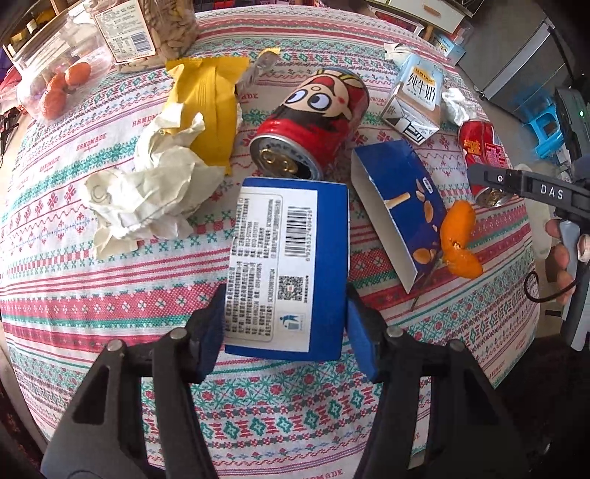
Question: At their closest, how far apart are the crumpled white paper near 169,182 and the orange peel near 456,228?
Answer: about 5.1 inches

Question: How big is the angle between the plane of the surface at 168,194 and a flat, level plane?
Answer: about 18 degrees

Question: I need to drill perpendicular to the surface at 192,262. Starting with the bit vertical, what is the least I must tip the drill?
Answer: about 0 degrees

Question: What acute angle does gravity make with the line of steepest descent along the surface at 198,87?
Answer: about 84 degrees

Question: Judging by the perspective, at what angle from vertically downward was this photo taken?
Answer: about 15 degrees

